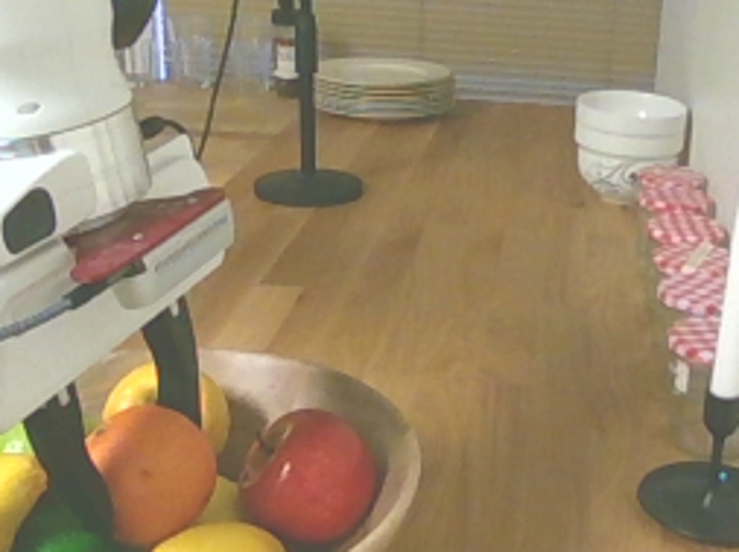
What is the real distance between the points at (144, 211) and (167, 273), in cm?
3.8
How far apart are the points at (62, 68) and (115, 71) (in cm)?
3.3
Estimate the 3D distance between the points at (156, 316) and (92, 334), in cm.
6.8
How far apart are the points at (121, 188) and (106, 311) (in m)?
0.07
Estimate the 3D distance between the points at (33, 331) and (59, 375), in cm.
3.0
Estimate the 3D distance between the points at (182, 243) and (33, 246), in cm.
11.8
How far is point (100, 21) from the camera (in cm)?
53.6
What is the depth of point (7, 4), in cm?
50.0
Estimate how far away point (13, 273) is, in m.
0.52
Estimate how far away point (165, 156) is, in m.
0.63
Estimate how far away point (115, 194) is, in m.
0.55
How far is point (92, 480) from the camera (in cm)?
59.4
